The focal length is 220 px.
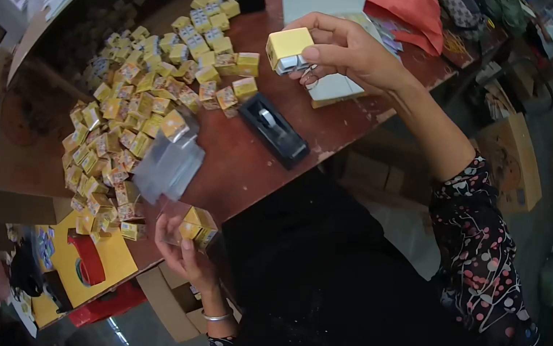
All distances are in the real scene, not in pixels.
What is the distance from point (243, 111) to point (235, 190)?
0.522 ft

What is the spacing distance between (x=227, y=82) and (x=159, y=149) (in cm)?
22.0

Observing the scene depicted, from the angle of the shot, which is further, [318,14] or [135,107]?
[135,107]

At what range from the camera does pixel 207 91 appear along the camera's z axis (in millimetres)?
429

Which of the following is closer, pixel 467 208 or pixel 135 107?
pixel 467 208

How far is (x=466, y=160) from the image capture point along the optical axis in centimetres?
22.6

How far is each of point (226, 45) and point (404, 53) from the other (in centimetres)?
48.0

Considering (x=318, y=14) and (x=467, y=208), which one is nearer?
(x=318, y=14)

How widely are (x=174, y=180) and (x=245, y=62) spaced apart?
11.63 inches

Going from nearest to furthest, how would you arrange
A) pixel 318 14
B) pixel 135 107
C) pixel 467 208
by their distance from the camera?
pixel 318 14
pixel 467 208
pixel 135 107

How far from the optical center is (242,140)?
46.0 centimetres

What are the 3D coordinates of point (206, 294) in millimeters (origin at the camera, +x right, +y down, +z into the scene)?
(-120, 207, 325)

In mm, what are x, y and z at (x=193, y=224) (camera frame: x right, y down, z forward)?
(-126, 77, 315)

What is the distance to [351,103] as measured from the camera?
1.536 feet

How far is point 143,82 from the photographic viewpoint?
1.345 ft

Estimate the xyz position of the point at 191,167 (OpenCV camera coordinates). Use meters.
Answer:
(-0.176, -0.012, 0.439)

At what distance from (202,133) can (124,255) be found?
0.361 meters

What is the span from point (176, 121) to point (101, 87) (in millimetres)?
281

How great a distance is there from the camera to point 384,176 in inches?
40.48

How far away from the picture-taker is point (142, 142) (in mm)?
421

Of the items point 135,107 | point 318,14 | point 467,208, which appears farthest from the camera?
point 135,107

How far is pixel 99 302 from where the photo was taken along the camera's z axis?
674 mm

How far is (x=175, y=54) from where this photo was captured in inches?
18.19
